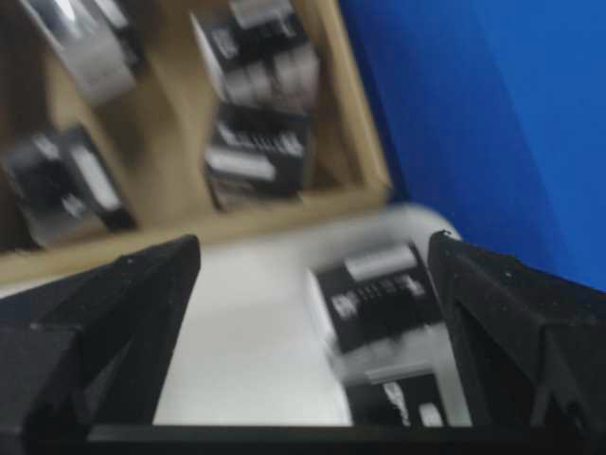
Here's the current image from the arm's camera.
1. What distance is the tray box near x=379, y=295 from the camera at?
315 mm
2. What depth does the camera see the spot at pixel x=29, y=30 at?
428 mm
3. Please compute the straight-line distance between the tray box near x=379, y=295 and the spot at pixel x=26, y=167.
206 mm
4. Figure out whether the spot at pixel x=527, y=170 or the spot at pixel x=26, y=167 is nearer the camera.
the spot at pixel x=26, y=167
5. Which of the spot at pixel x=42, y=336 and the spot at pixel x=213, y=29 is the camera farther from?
the spot at pixel x=213, y=29
